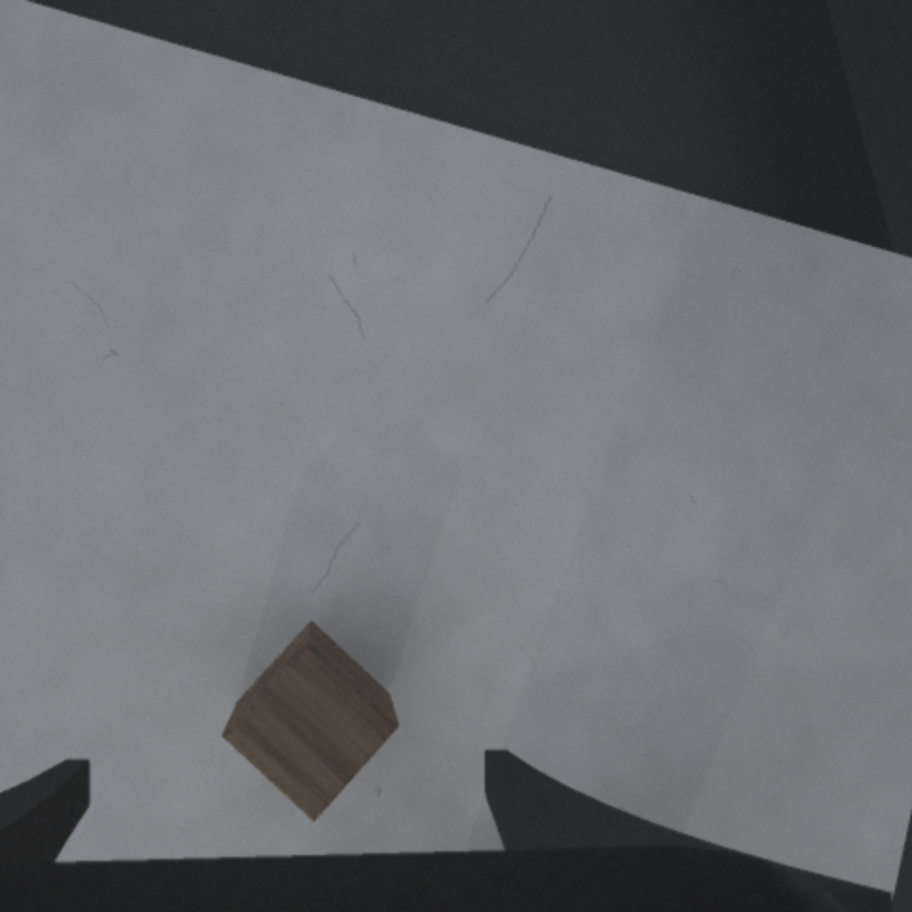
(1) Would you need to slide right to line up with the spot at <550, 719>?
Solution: yes
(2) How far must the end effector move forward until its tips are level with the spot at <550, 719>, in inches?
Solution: approx. 3.2 inches
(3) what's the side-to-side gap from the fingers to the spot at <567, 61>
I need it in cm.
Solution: right by 7.9 centimetres
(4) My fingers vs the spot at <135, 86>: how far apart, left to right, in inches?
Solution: left by 2.1 inches
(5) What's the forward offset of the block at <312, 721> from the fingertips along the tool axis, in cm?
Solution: approx. 5.0 centimetres
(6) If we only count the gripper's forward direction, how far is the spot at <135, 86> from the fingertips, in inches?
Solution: approx. 3.5 inches
